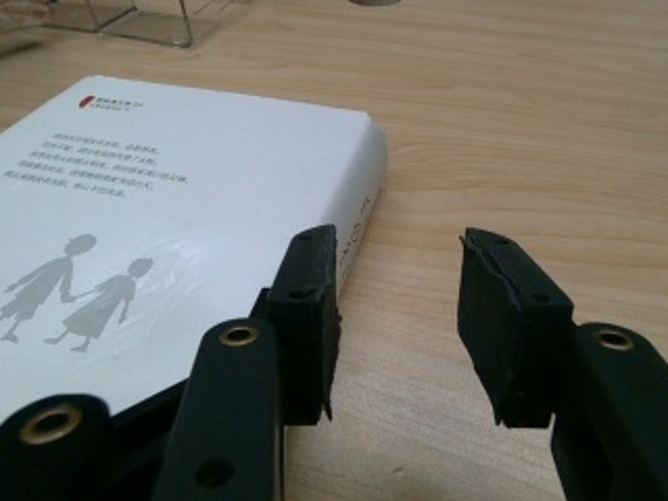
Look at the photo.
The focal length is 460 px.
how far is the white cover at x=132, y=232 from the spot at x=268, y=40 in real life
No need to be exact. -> Approximately 25 cm
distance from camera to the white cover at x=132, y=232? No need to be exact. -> Approximately 15 cm
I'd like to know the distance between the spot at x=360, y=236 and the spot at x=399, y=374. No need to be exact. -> Approximately 5 cm
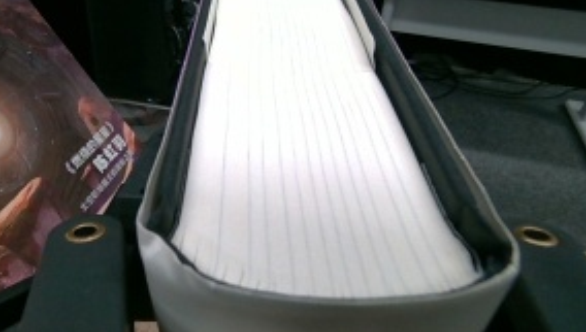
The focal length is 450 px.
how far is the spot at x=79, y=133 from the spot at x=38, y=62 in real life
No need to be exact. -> Approximately 4 cm
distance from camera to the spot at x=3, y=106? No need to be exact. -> Approximately 17 cm
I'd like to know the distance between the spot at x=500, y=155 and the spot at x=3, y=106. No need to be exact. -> Approximately 157 cm
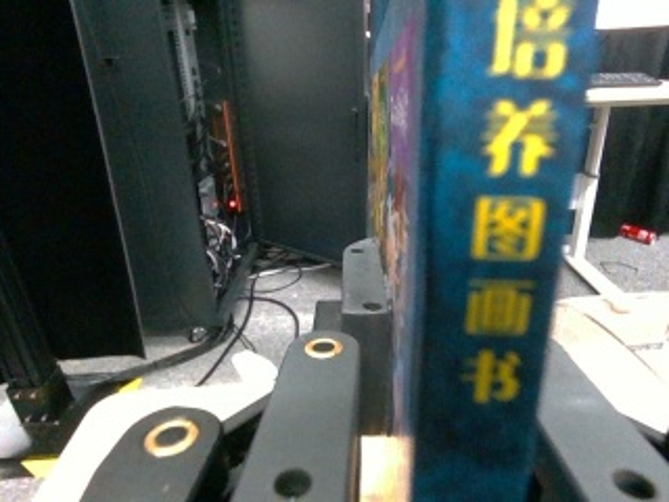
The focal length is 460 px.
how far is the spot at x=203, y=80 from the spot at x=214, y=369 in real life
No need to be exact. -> Approximately 104 cm
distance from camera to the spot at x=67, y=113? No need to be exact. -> Approximately 103 cm
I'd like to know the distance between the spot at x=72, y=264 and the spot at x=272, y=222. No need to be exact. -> Approximately 88 cm
